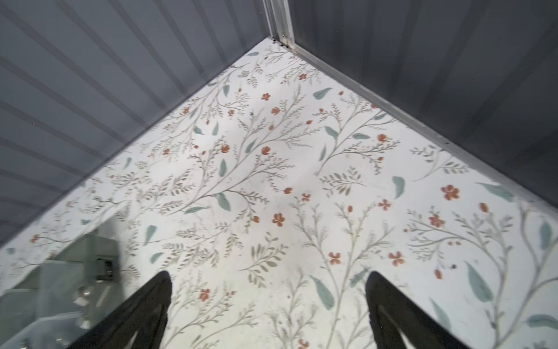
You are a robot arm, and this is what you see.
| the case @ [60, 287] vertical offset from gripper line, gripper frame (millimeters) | 167 down |
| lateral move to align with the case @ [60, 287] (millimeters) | 283 left |
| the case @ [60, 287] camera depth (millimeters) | 267 |
